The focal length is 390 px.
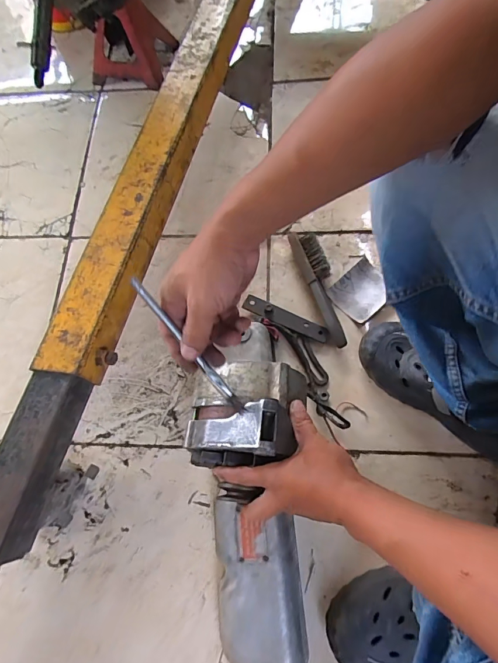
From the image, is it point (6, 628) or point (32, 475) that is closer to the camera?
point (32, 475)

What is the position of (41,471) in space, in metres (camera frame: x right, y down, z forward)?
(-0.271, 0.183, 0.507)

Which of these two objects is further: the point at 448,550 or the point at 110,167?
the point at 110,167

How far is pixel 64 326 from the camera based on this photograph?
0.537 m

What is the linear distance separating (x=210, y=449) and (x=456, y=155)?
1.154ft

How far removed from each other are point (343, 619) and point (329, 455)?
29.6 cm

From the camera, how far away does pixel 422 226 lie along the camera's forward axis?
0.335 m

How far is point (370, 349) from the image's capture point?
62.3 centimetres

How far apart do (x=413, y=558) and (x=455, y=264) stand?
0.232 m

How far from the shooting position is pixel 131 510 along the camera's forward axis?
1.995ft

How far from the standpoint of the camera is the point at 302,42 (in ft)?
3.129

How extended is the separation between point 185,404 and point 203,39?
65.3 cm

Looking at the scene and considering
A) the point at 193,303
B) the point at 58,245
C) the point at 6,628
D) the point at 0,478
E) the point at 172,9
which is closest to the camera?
the point at 193,303

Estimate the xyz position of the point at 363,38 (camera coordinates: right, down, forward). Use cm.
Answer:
(27.5, -70.8, 93.7)

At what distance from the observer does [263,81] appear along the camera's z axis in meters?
0.889

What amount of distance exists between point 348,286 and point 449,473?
342 millimetres

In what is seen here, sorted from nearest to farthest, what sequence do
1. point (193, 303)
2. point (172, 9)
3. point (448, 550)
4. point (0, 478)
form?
1. point (448, 550)
2. point (193, 303)
3. point (0, 478)
4. point (172, 9)

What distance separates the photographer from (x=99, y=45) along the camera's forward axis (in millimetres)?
836

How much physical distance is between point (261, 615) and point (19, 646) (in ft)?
1.214

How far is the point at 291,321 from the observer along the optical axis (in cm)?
68.3

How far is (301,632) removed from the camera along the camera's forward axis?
1.602ft

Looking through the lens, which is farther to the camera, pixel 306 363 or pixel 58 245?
pixel 58 245

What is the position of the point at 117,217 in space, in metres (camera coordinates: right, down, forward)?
(-0.200, -0.173, 0.592)
